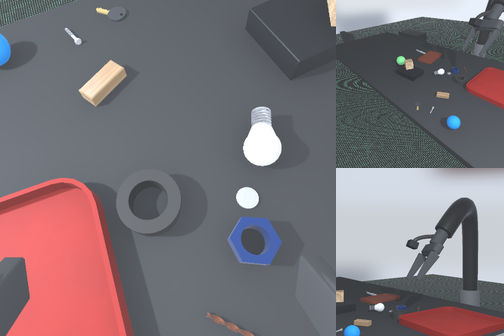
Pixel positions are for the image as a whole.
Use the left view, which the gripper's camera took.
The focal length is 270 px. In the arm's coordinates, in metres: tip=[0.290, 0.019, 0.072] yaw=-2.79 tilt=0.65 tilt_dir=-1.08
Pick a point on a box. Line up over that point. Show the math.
Box: at (309, 29)
Where the gripper would land, going straight down: (180, 274)
Offset right in the picture ~ 0.132 m
Offset up in the picture ~ 0.212 m
Picture right, in the arm's axes = (cos(yaw), sin(yaw)) = (cos(-2.79), sin(-2.79)) = (-0.939, -0.344)
Picture up, in the arm's axes = (-sin(yaw), cos(yaw)) = (0.344, -0.939)
Move = offset right * picture right + offset up * picture up = 0.132 * (-0.939, -0.344) + 0.212 * (0.344, -0.939) = (-0.051, -0.244) m
New position = tip + move = (0.290, 0.019) + (-0.051, -0.244) = (0.239, -0.225) m
Length of the move = sqrt((-0.051)**2 + (-0.244)**2) = 0.249 m
Already lined up (within 0.02 m)? 0.249 >= 0.02, so no
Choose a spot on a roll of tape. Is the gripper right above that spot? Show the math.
Roll of tape: at (137, 187)
Where the gripper would land, going straight down: (180, 274)
Offset right in the picture ~ -0.033 m
Offset up in the picture ~ 0.066 m
Picture right, in the arm's axes = (cos(yaw), sin(yaw)) = (cos(-2.79), sin(-2.79)) = (-0.939, -0.344)
Picture up, in the arm's axes = (-sin(yaw), cos(yaw)) = (0.344, -0.939)
Move = offset right * picture right + offset up * picture up = -0.033 * (-0.939, -0.344) + 0.066 * (0.344, -0.939) = (0.054, -0.051) m
New position = tip + move = (0.290, 0.019) + (0.054, -0.051) = (0.344, -0.032) m
Length of the move = sqrt(0.054**2 + (-0.051)**2) = 0.074 m
Lined up (within 0.02 m)? 0.074 >= 0.02, so no
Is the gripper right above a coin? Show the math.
Coin: at (247, 197)
Where the gripper would land, going straight down: (180, 274)
Offset right in the picture ~ 0.058 m
Offset up in the picture ~ 0.057 m
Picture right, in the arm's axes = (cos(yaw), sin(yaw)) = (cos(-2.79), sin(-2.79)) = (-0.939, -0.344)
Picture up, in the arm's axes = (-sin(yaw), cos(yaw)) = (0.344, -0.939)
Move = offset right * picture right + offset up * picture up = 0.058 * (-0.939, -0.344) + 0.057 * (0.344, -0.939) = (-0.035, -0.073) m
New position = tip + move = (0.290, 0.019) + (-0.035, -0.073) = (0.255, -0.054) m
Length of the move = sqrt((-0.035)**2 + (-0.073)**2) = 0.081 m
Lined up (within 0.02 m)? 0.081 >= 0.02, so no
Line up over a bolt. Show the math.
Bolt: at (76, 39)
Where the gripper would land, going straight down: (180, 274)
Offset right in the picture ~ -0.111 m
Offset up in the picture ~ 0.249 m
Picture right, in the arm's axes = (cos(yaw), sin(yaw)) = (cos(-2.79), sin(-2.79)) = (-0.939, -0.344)
Picture up, in the arm's axes = (-sin(yaw), cos(yaw)) = (0.344, -0.939)
Move = offset right * picture right + offset up * picture up = -0.111 * (-0.939, -0.344) + 0.249 * (0.344, -0.939) = (0.190, -0.196) m
New position = tip + move = (0.290, 0.019) + (0.190, -0.196) = (0.480, -0.177) m
Length of the move = sqrt(0.190**2 + (-0.196)**2) = 0.273 m
Already lined up (within 0.02 m)? 0.273 >= 0.02, so no
